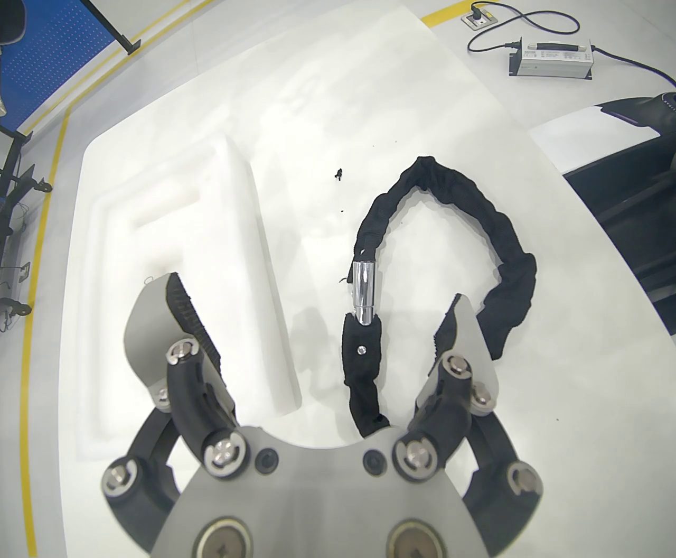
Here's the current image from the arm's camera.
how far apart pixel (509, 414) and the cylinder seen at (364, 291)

About 13.6 cm.

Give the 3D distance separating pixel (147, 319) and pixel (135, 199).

roughly 29.7 cm

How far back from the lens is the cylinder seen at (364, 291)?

It's about 19.3 cm away.

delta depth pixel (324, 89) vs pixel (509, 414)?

My estimate is 14.9 cm.

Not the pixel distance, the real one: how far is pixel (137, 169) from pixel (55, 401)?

roughly 145.1 cm

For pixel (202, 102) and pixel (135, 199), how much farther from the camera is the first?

8.3 cm, approximately.

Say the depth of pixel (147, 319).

8.7 cm from the camera.

